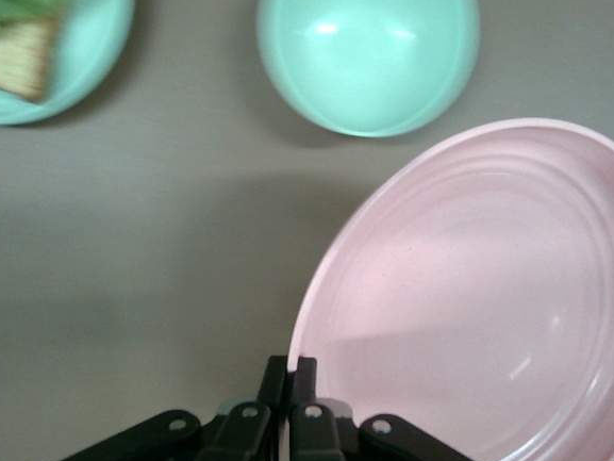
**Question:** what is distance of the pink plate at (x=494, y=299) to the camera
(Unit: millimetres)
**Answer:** 187mm

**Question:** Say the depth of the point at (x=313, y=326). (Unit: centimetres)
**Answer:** 16.1cm

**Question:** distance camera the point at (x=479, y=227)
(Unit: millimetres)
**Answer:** 178mm

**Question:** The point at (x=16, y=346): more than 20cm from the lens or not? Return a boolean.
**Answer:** True

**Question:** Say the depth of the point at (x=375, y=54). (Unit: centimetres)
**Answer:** 31.3cm

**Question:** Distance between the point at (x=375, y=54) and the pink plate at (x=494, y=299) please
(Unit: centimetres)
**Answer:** 21.1cm

